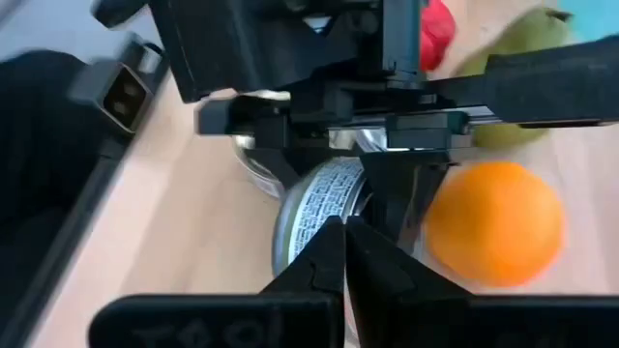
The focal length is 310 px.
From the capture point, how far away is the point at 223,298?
0.04m

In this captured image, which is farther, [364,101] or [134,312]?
[364,101]

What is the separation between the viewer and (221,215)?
237mm

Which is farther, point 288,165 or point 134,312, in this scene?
point 288,165

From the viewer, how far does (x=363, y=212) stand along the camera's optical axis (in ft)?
0.44

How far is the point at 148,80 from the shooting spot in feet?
0.86

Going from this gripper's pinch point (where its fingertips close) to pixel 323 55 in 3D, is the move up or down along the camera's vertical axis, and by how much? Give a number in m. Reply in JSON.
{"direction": "up", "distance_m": 0.062}

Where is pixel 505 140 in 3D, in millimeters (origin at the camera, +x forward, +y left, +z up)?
(243, -151, 28)

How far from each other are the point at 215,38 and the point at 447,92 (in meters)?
0.09

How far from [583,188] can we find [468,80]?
0.19 meters

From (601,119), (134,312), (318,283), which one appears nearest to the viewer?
(134,312)

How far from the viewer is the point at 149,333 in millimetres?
36

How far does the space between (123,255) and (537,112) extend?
0.849ft

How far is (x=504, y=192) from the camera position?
0.570 feet

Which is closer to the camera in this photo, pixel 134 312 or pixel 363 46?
pixel 134 312

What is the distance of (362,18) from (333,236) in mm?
78

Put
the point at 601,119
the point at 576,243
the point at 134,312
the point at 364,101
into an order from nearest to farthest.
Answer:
1. the point at 134,312
2. the point at 601,119
3. the point at 364,101
4. the point at 576,243

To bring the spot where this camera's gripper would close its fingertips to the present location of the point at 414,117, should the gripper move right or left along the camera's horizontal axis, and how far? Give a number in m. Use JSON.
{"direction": "right", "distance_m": 0.028}

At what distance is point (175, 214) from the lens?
239 millimetres

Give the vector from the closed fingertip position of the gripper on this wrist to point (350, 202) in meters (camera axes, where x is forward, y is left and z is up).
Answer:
(0.020, -0.005, 0.008)

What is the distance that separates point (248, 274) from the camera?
0.22 m

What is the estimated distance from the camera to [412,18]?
0.373 feet

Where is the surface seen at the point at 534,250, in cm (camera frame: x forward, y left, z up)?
(16.5, -11.8, -3.9)

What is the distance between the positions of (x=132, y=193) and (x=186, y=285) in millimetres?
88

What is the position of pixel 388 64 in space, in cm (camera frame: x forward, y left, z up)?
(11.4, -2.8, 4.1)

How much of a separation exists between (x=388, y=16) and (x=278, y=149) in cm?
7.8

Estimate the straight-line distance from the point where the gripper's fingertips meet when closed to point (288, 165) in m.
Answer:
0.06
